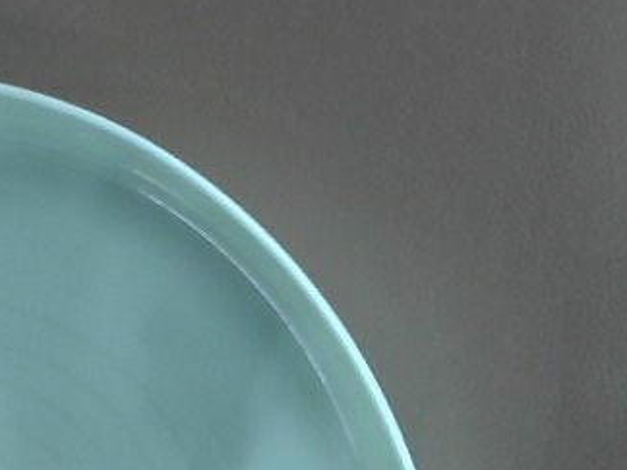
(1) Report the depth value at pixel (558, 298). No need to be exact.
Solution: About 16 cm from the camera.
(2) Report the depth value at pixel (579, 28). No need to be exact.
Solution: About 16 cm from the camera.
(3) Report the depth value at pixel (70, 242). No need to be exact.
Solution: About 18 cm from the camera.
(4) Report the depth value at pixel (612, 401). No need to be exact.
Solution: About 16 cm from the camera.
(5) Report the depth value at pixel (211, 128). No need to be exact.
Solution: About 18 cm from the camera.
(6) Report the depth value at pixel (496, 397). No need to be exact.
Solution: About 17 cm from the camera.
